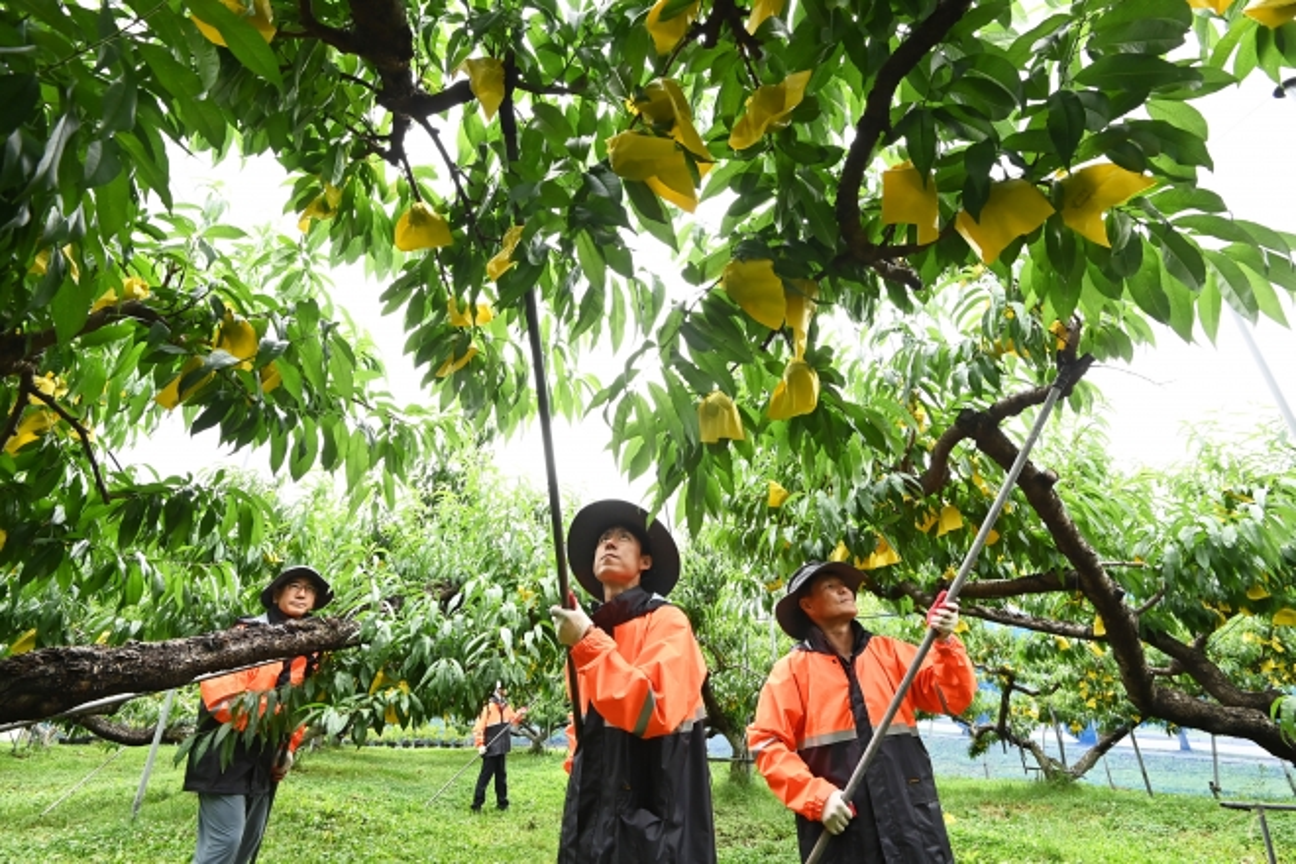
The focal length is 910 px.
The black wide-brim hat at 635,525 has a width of 33.7 cm.
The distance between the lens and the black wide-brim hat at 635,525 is 297.7 cm.
